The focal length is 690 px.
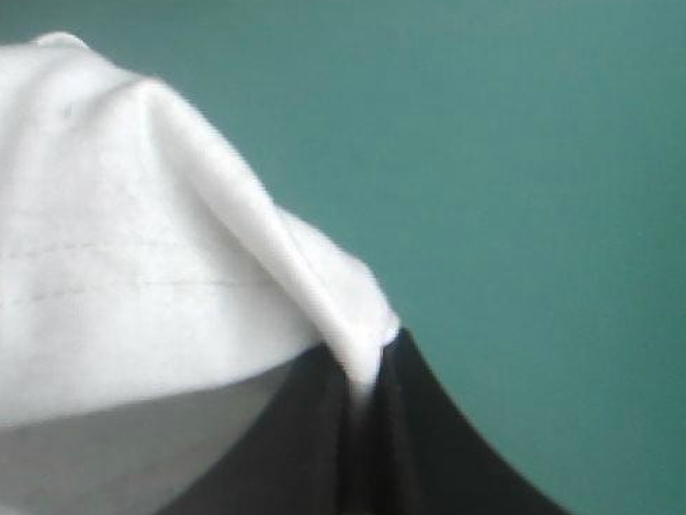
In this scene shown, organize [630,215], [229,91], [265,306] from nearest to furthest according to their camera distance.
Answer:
[265,306] → [229,91] → [630,215]

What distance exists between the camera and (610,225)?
457 millimetres

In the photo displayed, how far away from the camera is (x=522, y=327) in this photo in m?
0.416

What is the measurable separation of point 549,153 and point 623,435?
0.179 m

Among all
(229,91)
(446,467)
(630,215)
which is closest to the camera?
(446,467)

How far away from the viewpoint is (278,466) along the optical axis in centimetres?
7.9

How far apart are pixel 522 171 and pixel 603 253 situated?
7.7 centimetres

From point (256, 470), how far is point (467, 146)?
1.192 feet

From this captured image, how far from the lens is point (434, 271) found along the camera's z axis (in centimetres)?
39.6

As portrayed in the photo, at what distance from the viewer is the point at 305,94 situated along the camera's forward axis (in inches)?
14.90

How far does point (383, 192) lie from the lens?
1.280 feet

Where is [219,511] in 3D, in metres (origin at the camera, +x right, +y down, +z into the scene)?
(-0.012, 0.024, 0.070)

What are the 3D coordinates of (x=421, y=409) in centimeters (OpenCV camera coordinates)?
(1.0, 2.0, 9.3)

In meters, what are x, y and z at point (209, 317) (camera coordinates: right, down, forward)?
(-0.024, 0.011, 0.124)

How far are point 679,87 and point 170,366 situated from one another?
49.2cm

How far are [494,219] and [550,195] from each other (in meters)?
0.048

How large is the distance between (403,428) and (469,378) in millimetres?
317

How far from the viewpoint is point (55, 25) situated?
32.8 cm

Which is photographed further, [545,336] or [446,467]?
[545,336]

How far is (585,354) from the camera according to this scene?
43.3 centimetres

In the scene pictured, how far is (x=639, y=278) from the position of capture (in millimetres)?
460

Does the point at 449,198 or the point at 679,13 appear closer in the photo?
the point at 449,198

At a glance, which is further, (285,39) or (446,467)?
(285,39)
